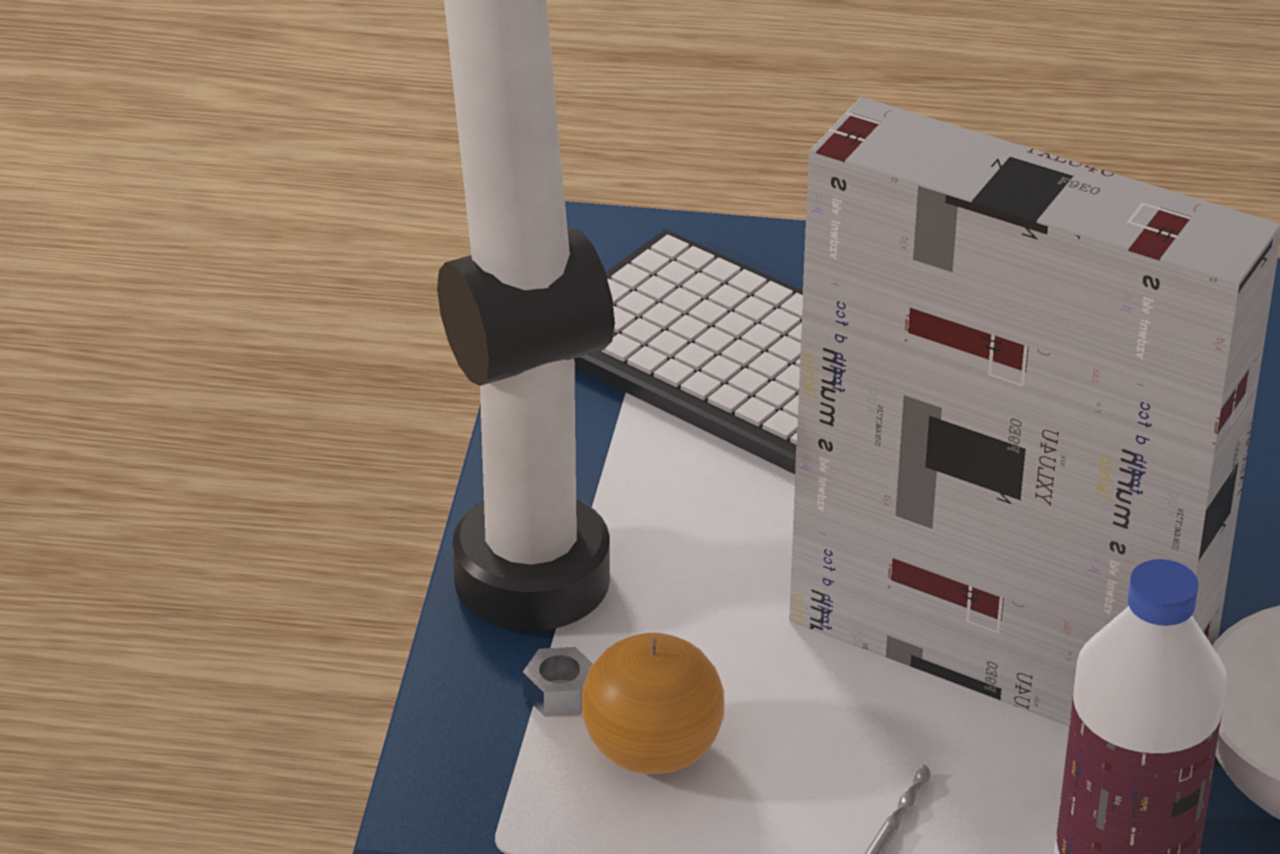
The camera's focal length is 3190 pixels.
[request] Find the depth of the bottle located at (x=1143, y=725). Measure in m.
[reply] 1.42 m
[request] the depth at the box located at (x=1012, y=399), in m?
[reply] 1.50 m
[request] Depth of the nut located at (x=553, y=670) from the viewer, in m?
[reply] 1.62 m
